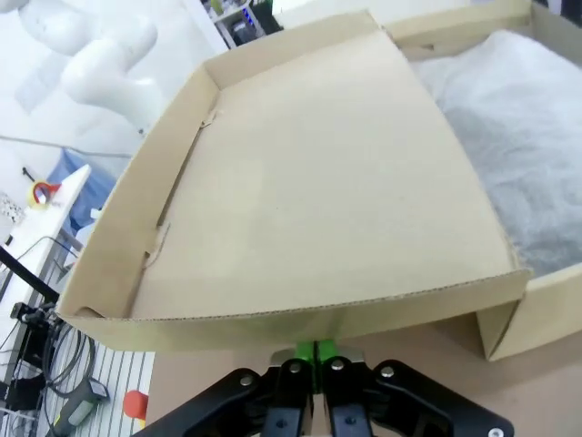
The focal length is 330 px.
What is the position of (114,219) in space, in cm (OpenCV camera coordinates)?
(-10.7, -0.4, 18.1)

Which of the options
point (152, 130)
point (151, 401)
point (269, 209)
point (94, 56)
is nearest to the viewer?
point (269, 209)

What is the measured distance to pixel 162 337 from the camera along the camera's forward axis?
12.8cm

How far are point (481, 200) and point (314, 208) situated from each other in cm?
8.2

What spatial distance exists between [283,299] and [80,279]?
0.106 meters

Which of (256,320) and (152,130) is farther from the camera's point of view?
(152,130)

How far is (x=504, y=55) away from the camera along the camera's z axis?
24.2cm

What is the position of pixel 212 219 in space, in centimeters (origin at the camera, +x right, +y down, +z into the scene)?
(-4.7, -0.4, 19.4)

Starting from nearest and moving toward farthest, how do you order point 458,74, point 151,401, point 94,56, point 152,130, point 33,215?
1. point 152,130
2. point 458,74
3. point 151,401
4. point 94,56
5. point 33,215

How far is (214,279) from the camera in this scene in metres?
0.162

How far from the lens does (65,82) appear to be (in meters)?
0.521

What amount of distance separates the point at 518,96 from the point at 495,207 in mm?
106

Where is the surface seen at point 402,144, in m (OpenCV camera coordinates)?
(0.062, -0.045, 0.170)

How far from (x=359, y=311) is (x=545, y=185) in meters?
0.169

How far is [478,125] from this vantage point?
229mm

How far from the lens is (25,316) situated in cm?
59.1

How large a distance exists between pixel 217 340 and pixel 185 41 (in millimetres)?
1843

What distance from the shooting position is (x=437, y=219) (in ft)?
0.438

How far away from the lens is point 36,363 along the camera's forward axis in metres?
0.576

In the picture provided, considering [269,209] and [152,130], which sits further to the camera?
[152,130]

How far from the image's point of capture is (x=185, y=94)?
0.310 meters

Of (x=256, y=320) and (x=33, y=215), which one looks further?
(x=33, y=215)

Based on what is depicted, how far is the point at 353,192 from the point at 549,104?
0.194m
